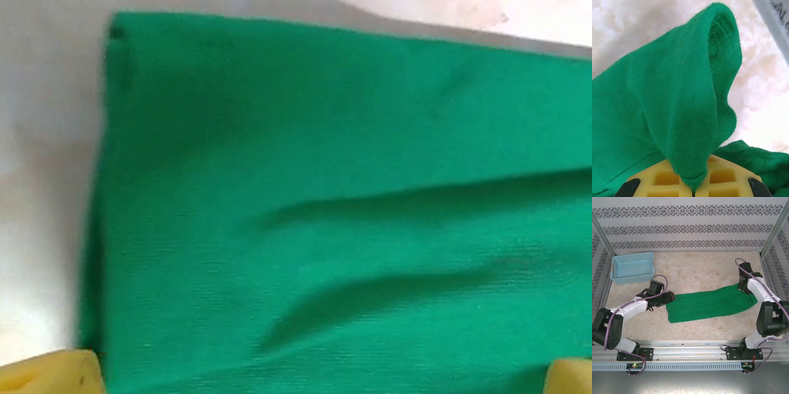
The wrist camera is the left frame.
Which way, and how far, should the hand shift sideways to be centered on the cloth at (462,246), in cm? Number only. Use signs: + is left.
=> -3.7
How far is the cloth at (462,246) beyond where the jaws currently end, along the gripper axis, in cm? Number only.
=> 7.6
